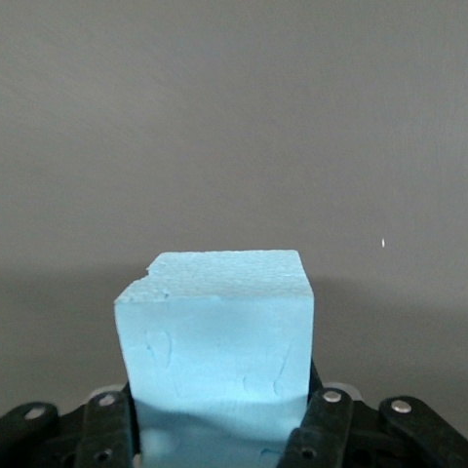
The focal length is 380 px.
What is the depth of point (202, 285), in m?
0.11
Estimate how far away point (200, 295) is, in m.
0.10
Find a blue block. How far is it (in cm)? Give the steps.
Pixel: (215, 324)
Edges: (124, 359), (310, 359)
Size in the image = 310 - 124 = 186 px
True size ≈ 5.3 cm
Depth = focal length × true size / size in the image = 380 × 5.3 / 186 = 10.8 cm
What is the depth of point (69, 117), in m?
0.23
